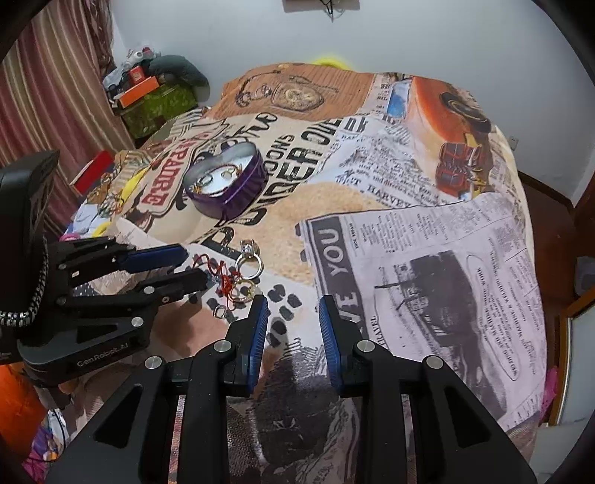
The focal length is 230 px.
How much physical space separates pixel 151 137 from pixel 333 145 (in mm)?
1126

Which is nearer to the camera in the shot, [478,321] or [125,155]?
[478,321]

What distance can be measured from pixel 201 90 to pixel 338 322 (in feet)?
6.260

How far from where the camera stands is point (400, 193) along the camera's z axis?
0.215m

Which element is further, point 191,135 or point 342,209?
point 191,135

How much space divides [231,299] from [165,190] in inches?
9.22

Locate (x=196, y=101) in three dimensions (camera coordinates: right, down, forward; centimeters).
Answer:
(-74.6, -115.5, 145.5)

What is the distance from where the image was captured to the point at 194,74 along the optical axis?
46.05 inches

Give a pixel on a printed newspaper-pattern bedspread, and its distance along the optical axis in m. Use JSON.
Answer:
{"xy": [409, 242], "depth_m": 0.190}

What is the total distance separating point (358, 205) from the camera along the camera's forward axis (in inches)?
7.97

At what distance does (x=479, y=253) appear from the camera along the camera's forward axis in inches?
6.78

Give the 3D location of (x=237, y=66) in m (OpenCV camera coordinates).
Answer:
(-0.348, -1.193, 1.153)

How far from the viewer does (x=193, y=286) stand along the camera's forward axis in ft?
0.510

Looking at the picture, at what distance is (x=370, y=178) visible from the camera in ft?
0.727

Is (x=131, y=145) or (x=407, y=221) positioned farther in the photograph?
(x=131, y=145)

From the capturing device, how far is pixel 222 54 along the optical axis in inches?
42.82

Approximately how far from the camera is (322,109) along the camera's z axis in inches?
18.10

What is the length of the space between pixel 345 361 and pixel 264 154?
27.8cm
